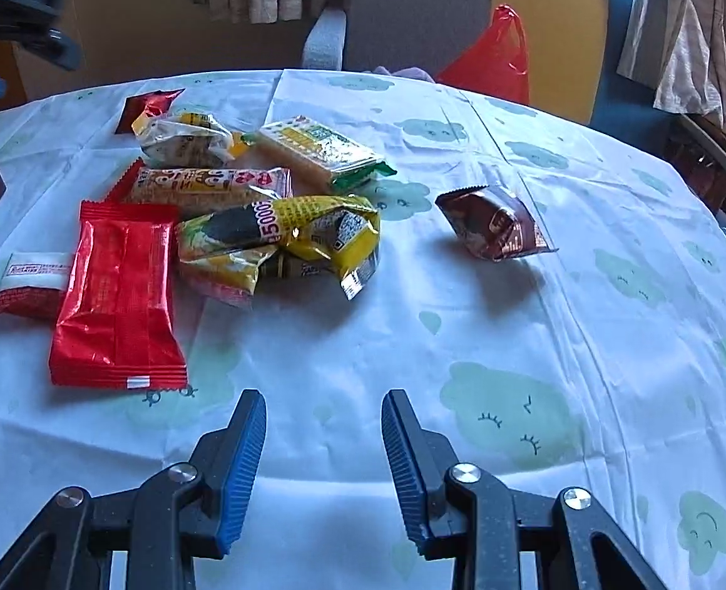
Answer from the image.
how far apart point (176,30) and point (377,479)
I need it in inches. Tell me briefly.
The estimated distance from point (377,479) to point (176,30) is 58.2 in.
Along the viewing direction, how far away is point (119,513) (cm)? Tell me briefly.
In camera coordinates, point (119,513) has a depth of 5.9 cm.
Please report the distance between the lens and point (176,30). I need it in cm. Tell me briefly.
Along the camera's viewing axis, point (176,30) is 100.1 cm out.
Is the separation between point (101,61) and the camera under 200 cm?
Yep.
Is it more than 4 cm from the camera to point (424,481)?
Yep.
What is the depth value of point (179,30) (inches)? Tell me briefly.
In this image, the depth of point (179,30) is roughly 39.5 in.
